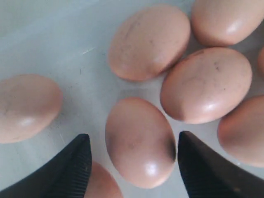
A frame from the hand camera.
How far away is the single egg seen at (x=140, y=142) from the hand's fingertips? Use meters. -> The single egg seen at (x=140, y=142) sits 0.014 m from the gripper's fingertips.
